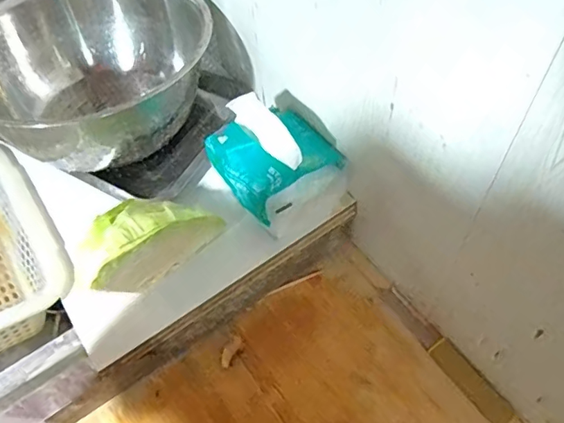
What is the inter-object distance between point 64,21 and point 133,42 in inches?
3.32

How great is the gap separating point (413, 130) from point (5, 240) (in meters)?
0.52

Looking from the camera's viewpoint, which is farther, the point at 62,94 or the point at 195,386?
the point at 62,94

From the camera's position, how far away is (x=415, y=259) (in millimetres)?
508

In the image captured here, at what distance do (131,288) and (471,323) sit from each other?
320 millimetres

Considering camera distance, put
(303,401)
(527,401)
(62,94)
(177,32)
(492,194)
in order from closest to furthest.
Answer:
(492,194), (527,401), (303,401), (177,32), (62,94)

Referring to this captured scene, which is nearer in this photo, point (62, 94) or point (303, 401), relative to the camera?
point (303, 401)

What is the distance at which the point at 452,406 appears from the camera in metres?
0.49

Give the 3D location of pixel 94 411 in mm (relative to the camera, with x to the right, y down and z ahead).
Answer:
(-191, 204, 525)

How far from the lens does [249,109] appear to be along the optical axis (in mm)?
499

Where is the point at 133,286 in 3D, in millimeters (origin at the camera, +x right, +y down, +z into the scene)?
(-140, 70, 486)

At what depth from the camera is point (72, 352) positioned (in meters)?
0.51

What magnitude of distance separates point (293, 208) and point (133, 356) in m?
0.20

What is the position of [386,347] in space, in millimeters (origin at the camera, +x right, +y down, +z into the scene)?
(109, 141, 534)

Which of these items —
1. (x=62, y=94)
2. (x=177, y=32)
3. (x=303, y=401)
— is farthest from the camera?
(x=62, y=94)

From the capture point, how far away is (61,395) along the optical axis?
485mm

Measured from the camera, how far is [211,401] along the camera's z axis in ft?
1.71

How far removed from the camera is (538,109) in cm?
27.5

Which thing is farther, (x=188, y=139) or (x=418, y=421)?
(x=188, y=139)

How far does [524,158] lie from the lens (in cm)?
30.2

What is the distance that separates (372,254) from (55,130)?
0.35m

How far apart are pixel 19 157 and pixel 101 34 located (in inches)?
7.36

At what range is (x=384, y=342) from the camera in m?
0.54
